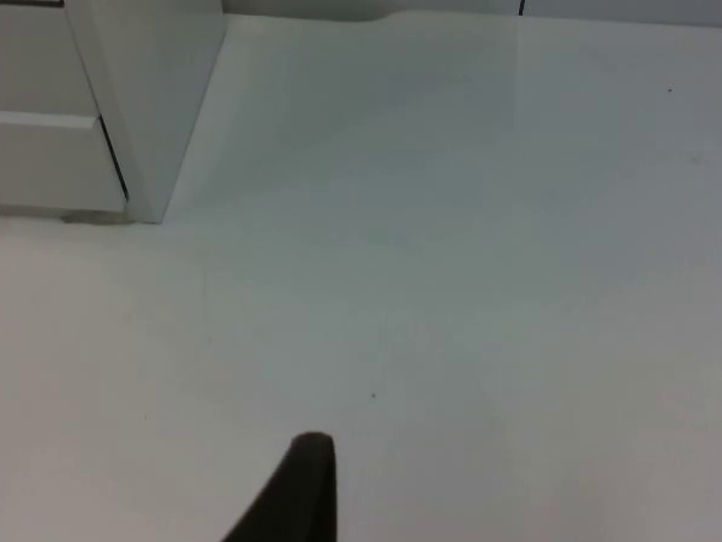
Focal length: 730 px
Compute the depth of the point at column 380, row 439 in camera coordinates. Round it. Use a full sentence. The point at column 380, row 439 sits 42 centimetres from the camera.
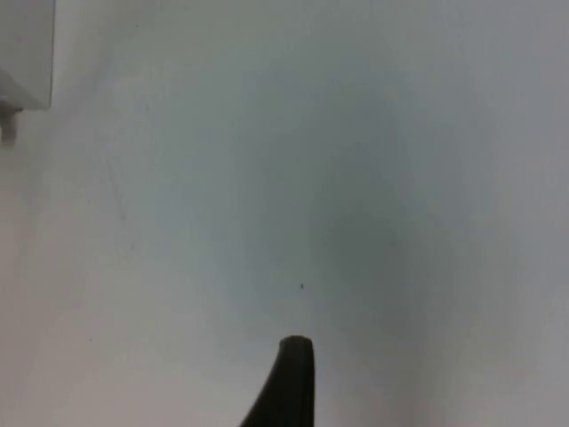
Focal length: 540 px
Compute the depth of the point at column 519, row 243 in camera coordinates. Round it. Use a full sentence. The point at column 519, row 243 sits 34 centimetres from the camera.
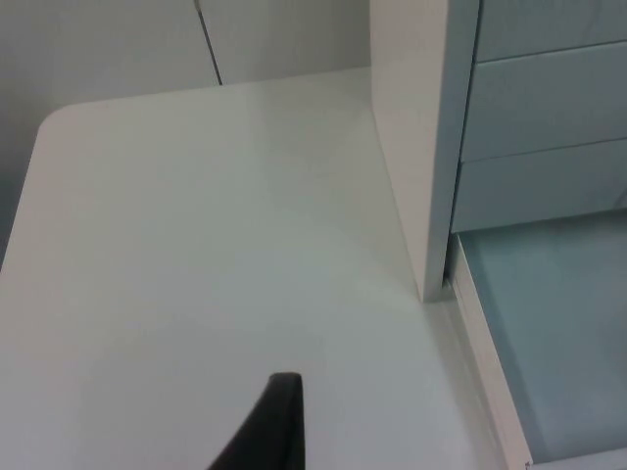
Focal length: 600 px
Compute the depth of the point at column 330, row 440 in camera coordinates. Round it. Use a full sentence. The point at column 330, row 440 sits 45 centimetres from the camera.
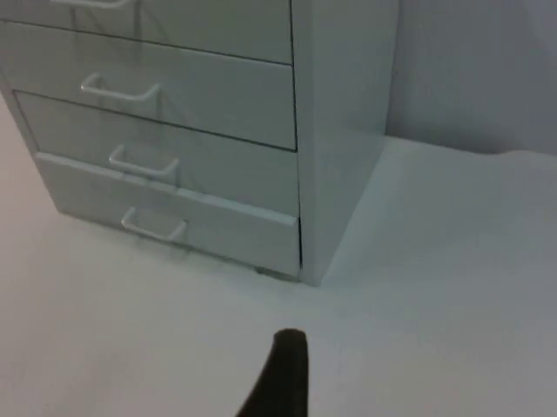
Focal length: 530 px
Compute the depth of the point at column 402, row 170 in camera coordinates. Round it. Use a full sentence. The point at column 402, row 170 sits 67 centimetres from the camera.
